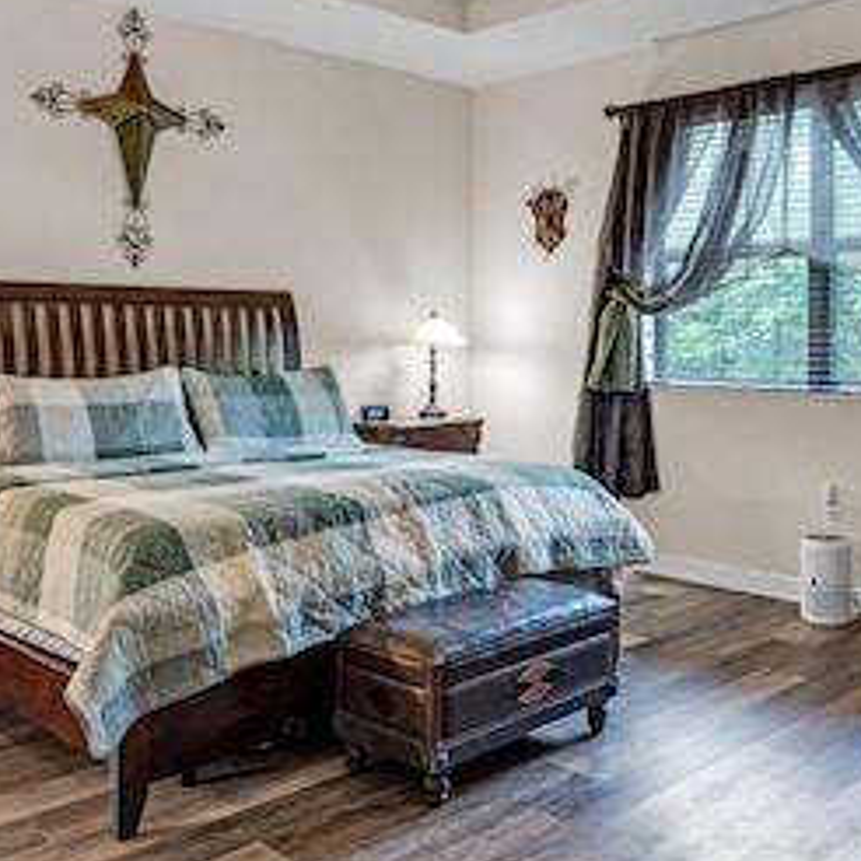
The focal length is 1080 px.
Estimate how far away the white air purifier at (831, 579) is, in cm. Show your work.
Endpoints: (828, 532), (828, 628)
True span ≈ 38.9 cm
Apparent span = 628 - 532 = 96 px
Depth = focal length × true span / apparent span = 1080 × 38.9 / 96 = 437.6 cm
